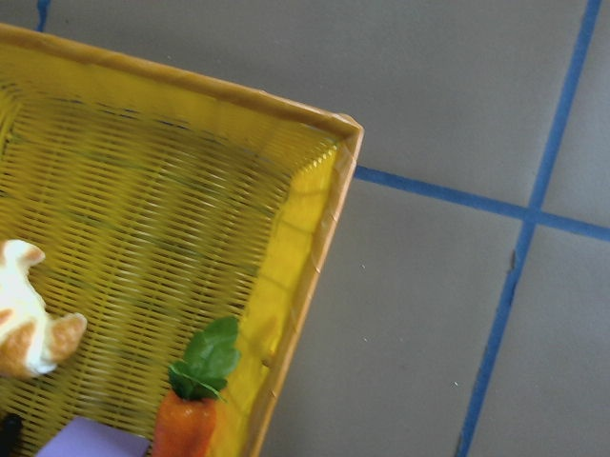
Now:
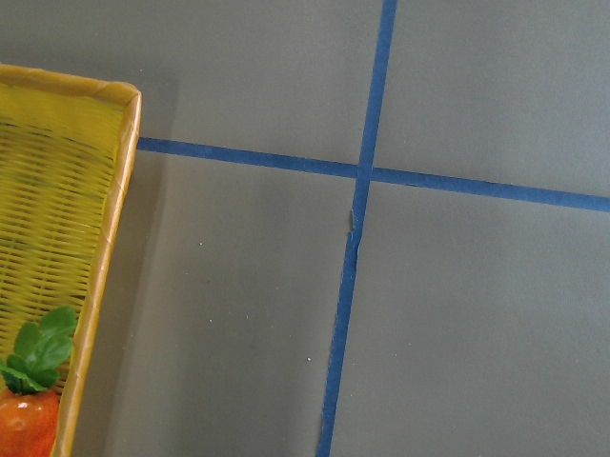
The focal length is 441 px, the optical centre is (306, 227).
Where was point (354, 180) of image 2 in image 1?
[520, 221]
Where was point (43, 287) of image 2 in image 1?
[203, 293]
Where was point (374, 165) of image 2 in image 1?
[542, 209]
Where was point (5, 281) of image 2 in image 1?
[165, 284]
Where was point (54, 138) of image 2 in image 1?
[228, 146]
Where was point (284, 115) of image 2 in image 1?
[460, 149]
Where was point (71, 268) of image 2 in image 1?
[233, 278]
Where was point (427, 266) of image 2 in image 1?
[576, 309]
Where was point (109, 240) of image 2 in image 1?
[317, 269]
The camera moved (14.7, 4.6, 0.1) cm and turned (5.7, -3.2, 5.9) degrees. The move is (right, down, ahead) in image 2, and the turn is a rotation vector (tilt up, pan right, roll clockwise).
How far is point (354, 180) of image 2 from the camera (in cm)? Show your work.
In image 1: (520, 221)
Lens distortion: small
Without the rotation = (520, 221) rotated by (-5.7, 3.2, -5.9) degrees = (552, 241)
Disparity in x = 552 - 354 = 198 px
Pixels from centre = 552 - 306 = 246 px
Depth = (focal length * move right - pixels from centre * move ahead) / disparity = (441 * 14.7 - 246 * 0.1) / 198 = (6482.7 - 24.6) / 198 = 6458.1 / 198 = 32.6 cm
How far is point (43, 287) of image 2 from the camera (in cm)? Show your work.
In image 1: (203, 293)
Lens distortion: small
Without the rotation = (203, 293) rotated by (-5.7, 3.2, -5.9) degrees = (236, 347)
Disparity in x = 236 - 43 = 193 px
Pixels from centre = 236 - 306 = -70 px
Depth = (focal length * move right - pixels from centre * move ahead) / disparity = (441 * 14.7 - (-70) * 0.1) / 193 = (6482.7 - (-7)) / 193 = 6489.7 / 193 = 33.6 cm
